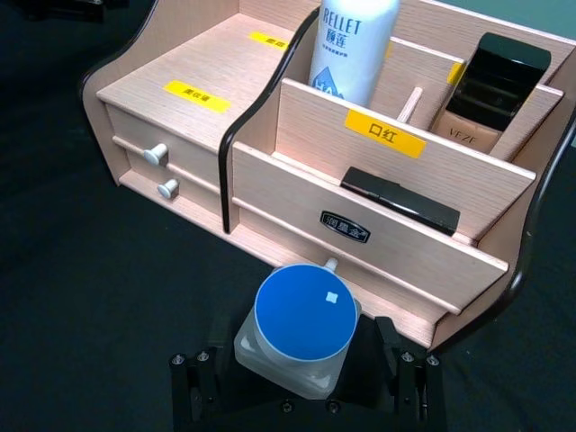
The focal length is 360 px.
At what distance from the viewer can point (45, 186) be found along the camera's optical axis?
28.5 cm

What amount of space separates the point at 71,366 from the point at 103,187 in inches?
5.61

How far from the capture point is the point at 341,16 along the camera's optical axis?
0.190 metres

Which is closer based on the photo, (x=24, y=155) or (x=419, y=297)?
(x=419, y=297)

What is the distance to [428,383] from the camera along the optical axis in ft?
0.413

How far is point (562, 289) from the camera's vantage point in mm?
269

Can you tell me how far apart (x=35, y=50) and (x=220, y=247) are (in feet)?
1.181

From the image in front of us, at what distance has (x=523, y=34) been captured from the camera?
0.788 ft

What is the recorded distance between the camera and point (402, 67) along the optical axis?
0.797 feet

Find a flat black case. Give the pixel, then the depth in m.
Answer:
(400, 201), 0.226 m

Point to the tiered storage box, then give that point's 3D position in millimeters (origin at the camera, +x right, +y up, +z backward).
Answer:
[217, 67], at (-52, 114, -270)

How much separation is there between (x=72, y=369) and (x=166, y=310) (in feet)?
0.196

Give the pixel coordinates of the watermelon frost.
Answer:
[301, 327]

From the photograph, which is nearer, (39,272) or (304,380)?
(304,380)

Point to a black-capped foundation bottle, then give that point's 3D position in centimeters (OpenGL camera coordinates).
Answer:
[490, 85], at (11.5, 7.3, -19.7)

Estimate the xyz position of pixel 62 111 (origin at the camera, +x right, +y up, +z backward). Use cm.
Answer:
(-22.1, 10.4, -34.7)

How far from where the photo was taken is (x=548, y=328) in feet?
0.810

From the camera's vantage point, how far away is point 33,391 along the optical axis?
19.6 cm

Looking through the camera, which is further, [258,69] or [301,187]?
[258,69]

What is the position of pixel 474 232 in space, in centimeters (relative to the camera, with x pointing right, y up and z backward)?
(12.3, -1.1, -23.0)

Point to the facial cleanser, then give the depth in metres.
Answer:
[351, 46], 0.199 metres

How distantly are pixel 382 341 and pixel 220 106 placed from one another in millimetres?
179
